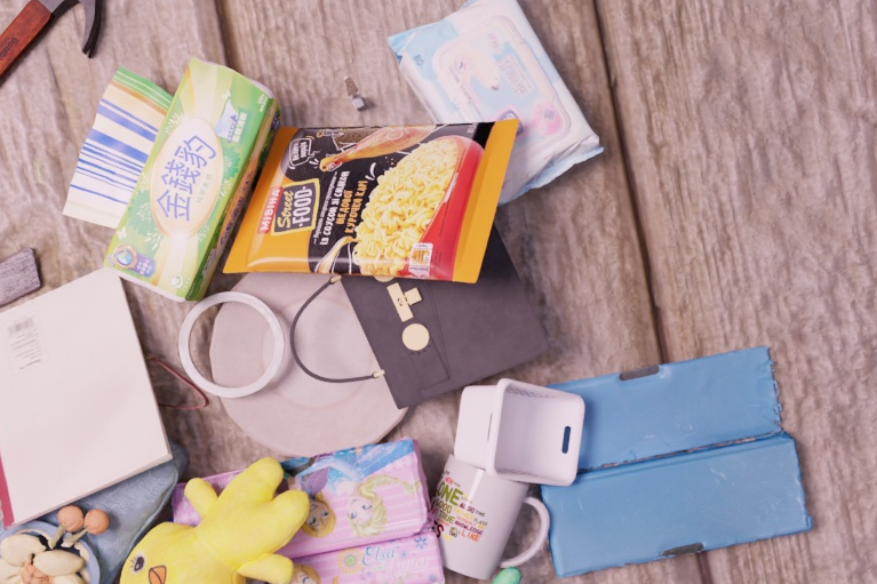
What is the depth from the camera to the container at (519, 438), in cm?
89.0
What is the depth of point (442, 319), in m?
0.861
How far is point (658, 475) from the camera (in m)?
0.924
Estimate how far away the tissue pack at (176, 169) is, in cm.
89.7
